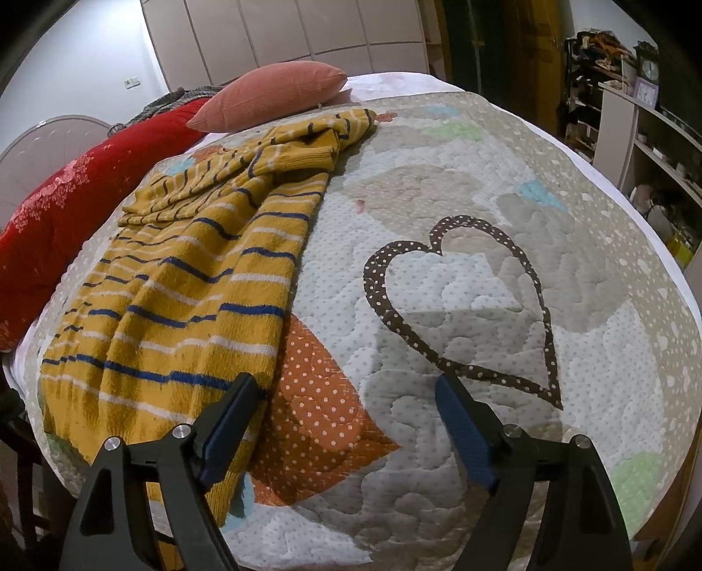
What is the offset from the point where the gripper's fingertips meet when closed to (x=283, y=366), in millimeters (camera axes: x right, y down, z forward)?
(-33, -5, 2)

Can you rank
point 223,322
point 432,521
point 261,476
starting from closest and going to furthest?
point 432,521 → point 261,476 → point 223,322

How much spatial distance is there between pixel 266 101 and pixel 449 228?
2.055 feet

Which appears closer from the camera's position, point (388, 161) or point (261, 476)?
point (261, 476)

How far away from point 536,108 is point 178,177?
9.408 ft

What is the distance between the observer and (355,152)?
0.280 metres

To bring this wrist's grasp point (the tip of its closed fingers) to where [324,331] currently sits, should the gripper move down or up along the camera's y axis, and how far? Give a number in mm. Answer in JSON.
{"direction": "up", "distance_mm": 22}

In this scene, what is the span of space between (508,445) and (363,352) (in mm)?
80

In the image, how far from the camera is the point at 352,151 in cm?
28.3

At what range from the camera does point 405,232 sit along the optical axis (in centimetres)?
17.3

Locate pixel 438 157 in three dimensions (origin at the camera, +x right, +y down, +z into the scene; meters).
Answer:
(0.094, -0.150, 0.238)

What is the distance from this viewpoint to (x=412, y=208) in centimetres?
18.8

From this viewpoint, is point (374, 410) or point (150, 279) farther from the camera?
point (150, 279)

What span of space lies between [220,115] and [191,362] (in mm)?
700

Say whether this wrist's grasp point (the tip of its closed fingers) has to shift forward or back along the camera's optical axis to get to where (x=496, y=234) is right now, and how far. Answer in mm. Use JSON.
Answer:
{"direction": "forward", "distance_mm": 27}

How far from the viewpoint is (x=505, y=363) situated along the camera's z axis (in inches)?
4.30

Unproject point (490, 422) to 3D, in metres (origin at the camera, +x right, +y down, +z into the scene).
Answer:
(0.047, 0.038, 0.073)

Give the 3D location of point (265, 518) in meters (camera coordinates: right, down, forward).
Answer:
(-0.041, 0.108, 0.100)

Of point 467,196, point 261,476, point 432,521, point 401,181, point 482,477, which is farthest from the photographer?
point 401,181

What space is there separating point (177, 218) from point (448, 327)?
311 millimetres

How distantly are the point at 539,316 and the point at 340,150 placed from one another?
26.7 centimetres

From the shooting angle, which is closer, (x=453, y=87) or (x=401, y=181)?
(x=401, y=181)

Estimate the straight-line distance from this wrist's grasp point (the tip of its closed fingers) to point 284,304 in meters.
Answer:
0.053

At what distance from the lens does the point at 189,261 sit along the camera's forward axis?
0.164 metres

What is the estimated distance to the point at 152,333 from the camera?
0.457 feet

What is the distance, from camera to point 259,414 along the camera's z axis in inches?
4.58

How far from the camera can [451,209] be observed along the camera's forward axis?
0.590 feet
